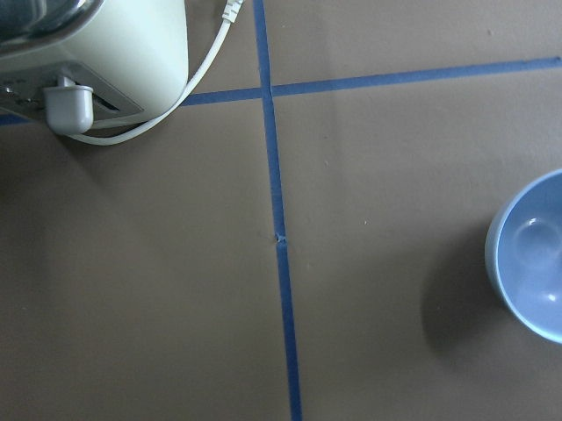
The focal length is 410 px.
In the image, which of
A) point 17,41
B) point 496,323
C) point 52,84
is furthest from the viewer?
point 496,323

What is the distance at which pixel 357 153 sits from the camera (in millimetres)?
339

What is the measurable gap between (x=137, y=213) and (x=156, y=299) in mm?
73

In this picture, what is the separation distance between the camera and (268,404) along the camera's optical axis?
0.331 metres

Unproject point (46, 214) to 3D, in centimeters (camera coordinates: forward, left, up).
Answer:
(34.0, 19.6, -0.1)

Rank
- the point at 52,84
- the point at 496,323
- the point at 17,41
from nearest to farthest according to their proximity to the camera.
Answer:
the point at 17,41 → the point at 52,84 → the point at 496,323

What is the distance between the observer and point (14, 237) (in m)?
0.340

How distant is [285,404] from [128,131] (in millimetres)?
258

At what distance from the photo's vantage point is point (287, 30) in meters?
0.345

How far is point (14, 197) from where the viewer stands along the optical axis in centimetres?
34.1

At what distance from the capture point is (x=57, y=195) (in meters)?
0.341

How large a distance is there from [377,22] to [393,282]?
0.219 metres

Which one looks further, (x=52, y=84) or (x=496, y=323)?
(x=496, y=323)

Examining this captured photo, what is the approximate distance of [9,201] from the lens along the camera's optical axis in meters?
0.341

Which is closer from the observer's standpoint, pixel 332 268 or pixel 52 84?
pixel 52 84

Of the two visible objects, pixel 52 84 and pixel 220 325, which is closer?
pixel 52 84

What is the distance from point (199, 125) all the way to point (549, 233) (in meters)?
0.298

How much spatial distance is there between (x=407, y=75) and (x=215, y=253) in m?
0.219

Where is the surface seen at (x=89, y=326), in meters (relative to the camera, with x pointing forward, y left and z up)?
(0.336, 0.158, -0.094)

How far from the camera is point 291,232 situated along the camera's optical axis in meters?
0.337

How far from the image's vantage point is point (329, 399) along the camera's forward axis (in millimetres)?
330

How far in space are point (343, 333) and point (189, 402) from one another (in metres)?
0.137

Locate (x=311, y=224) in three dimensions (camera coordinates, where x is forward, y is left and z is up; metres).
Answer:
(0.337, -0.025, -0.009)
